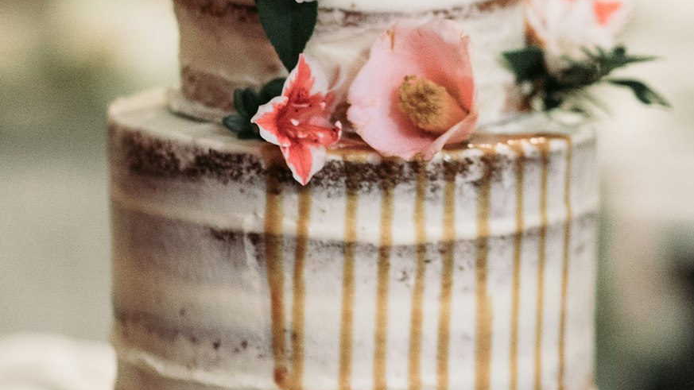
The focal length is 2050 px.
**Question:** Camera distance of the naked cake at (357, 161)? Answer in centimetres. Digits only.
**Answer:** 83.1

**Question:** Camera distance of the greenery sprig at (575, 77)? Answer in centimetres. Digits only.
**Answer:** 90.5

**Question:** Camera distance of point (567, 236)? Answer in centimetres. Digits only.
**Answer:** 88.3

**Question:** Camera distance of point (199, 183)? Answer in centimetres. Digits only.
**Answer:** 84.7

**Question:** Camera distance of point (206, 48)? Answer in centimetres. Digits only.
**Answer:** 88.0

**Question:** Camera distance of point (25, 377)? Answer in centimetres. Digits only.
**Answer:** 115.1

